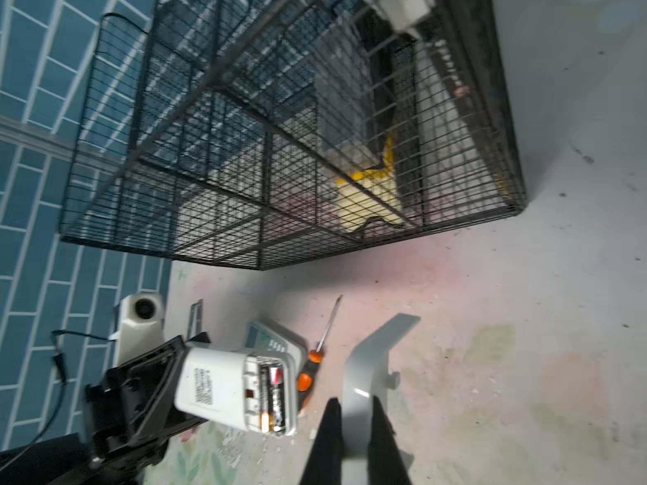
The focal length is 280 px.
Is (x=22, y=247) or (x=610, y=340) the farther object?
(x=22, y=247)

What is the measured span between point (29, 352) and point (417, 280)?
75.7cm

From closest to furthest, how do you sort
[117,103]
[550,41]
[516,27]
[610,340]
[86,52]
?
[610,340] < [550,41] < [516,27] < [86,52] < [117,103]

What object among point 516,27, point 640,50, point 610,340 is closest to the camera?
point 610,340

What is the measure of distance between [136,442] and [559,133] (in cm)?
43.4

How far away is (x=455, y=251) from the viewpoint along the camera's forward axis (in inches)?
10.99

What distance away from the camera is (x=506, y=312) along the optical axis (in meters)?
0.24

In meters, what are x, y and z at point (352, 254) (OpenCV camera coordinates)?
(0.041, 0.015, 0.370)

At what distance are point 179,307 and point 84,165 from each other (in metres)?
0.38

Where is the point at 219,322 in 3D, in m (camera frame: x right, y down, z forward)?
(-0.197, 0.145, 0.556)

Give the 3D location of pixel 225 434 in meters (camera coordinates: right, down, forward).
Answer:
(-0.161, 0.301, 0.475)

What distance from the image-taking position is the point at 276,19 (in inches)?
3.92

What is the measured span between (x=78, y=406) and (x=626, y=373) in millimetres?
892

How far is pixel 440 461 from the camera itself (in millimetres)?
249

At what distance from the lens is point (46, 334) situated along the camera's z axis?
2.035 feet

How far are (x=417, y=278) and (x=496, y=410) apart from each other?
13.3 centimetres

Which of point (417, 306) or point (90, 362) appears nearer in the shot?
point (417, 306)

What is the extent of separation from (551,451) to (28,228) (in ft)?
2.99

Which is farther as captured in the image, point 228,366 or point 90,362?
point 90,362

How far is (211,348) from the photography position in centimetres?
23.3

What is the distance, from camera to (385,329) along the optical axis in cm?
10.0

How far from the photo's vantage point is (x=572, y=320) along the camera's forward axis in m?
0.20

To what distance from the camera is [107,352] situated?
2.239 ft
